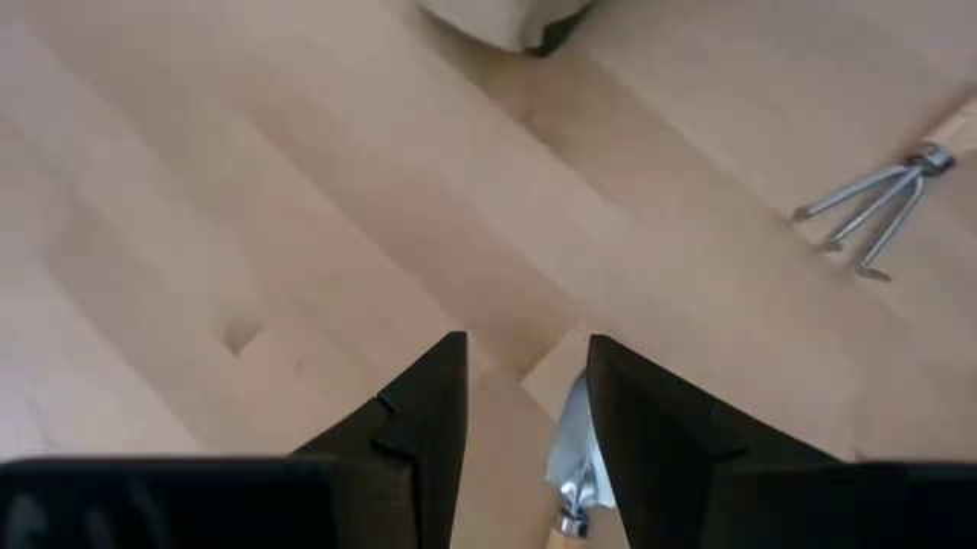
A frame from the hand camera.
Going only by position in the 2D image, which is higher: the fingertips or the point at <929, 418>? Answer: the fingertips
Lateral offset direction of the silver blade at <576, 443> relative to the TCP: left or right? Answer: right
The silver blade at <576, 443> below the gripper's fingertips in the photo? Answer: yes
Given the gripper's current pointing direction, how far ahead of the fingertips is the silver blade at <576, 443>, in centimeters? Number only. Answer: 9.1
